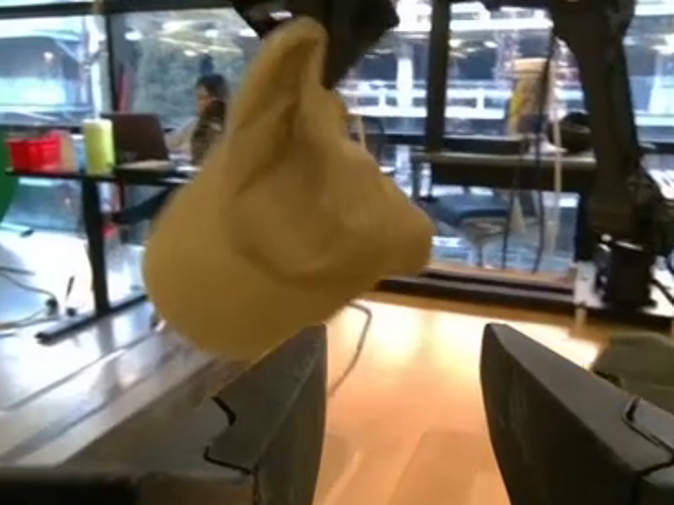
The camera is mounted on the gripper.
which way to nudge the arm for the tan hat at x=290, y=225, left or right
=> For the tan hat at x=290, y=225, it's left.
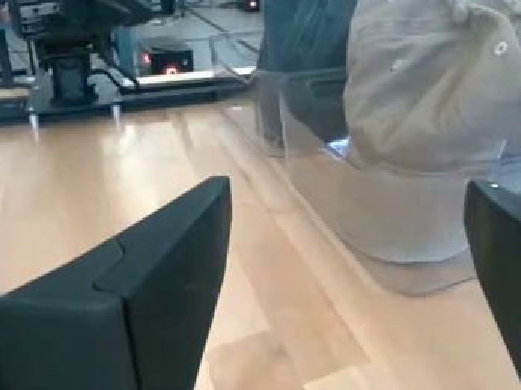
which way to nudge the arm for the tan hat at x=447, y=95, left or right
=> For the tan hat at x=447, y=95, it's right.
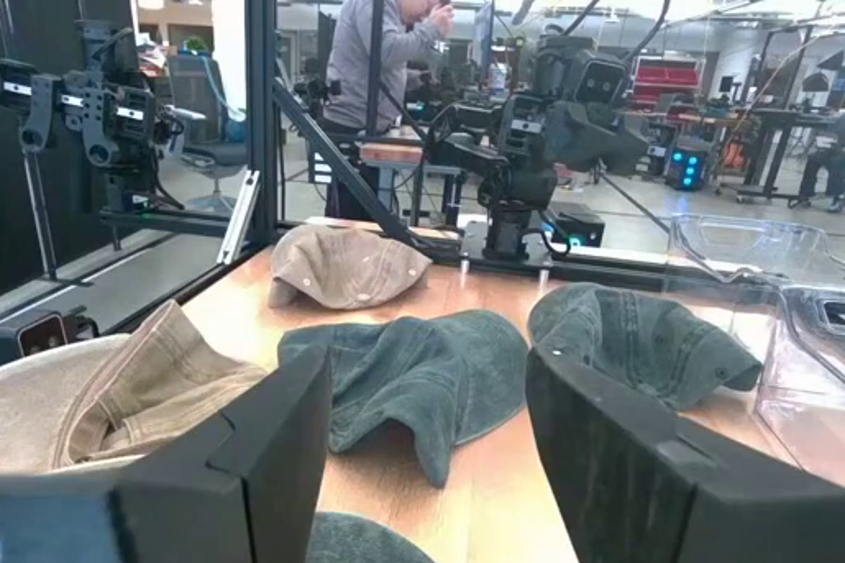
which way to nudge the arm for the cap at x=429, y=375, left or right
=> For the cap at x=429, y=375, it's right.
